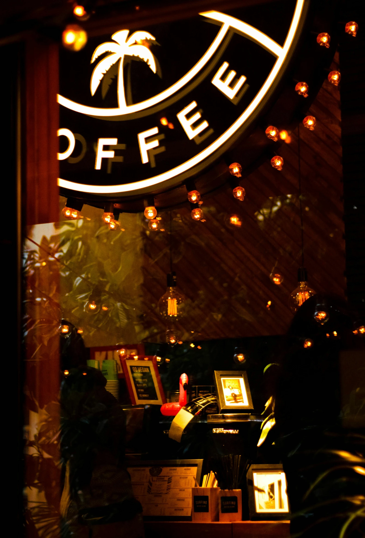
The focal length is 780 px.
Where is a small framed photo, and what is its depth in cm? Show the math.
Position in the image: (267, 492)
Opposite edges: (263, 465), (272, 519)
Apparent size = √((272 − 263)² + (519 − 465)²) = 55 px
Actual size ≈ 19.9 cm
Depth = focal length × actual size ÷ apparent size = 780 × 19.9 ÷ 55 = 282.2 cm
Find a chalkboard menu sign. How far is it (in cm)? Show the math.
Position in the image: (143, 380)
Opposite edges: (132, 355), (156, 404)
Apparent size = √((156 − 132)² + (404 − 355)²) = 55 px
Actual size ≈ 23.1 cm
Depth = focal length × actual size ÷ apparent size = 780 × 23.1 ÷ 55 = 327.6 cm
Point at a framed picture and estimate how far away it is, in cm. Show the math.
Position in the image: (165, 487)
Opposite edges: (131, 482), (190, 491)
Apparent size = √((190 − 131)² + (491 − 482)²) = 60 px
Actual size ≈ 23.2 cm
Depth = focal length × actual size ÷ apparent size = 780 × 23.2 ÷ 60 = 301.6 cm
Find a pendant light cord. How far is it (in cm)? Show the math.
Position in the image: (300, 190)
Opposite edges: (297, 126), (303, 266)
Apparent size = √((303 − 297)² + (266 − 126)²) = 140 px
Actual size ≈ 64.0 cm
Depth = focal length × actual size ÷ apparent size = 780 × 64.0 ÷ 140 = 356.6 cm
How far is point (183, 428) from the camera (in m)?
3.224
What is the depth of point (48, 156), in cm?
250.5
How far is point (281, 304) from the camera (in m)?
3.526
